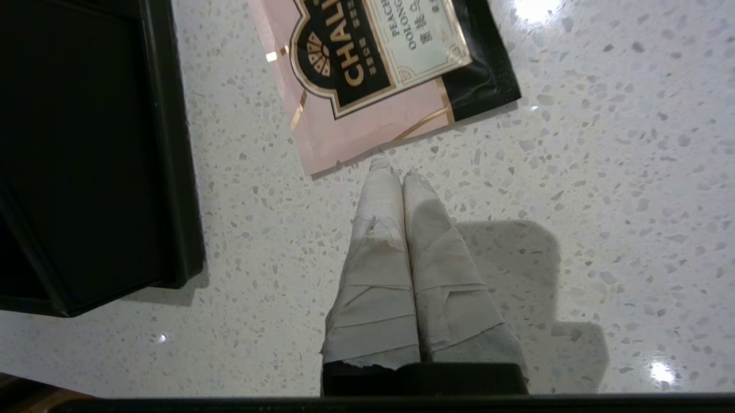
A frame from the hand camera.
From where the camera sits, does the spot at column 372, row 39 lie nearer than the spot at column 243, row 365? -> Yes.
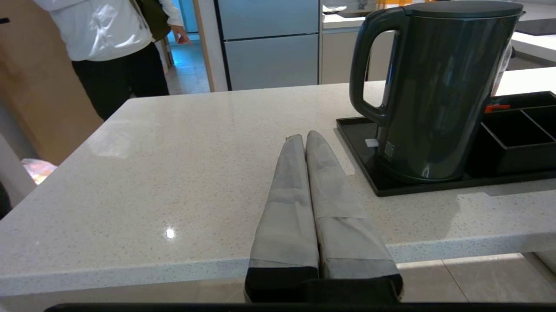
From where the camera sits, does the spot at column 481, row 199 lie nearer than the spot at column 9, row 153? -> Yes.
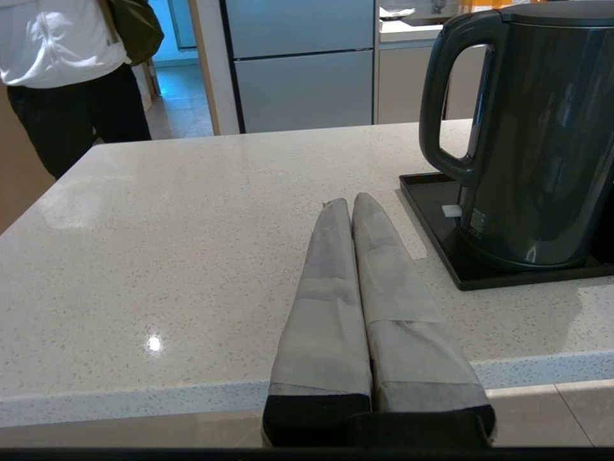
From where the camera sits, does the spot at column 305, row 100 lie nearer than the spot at column 181, row 38? -> Yes.
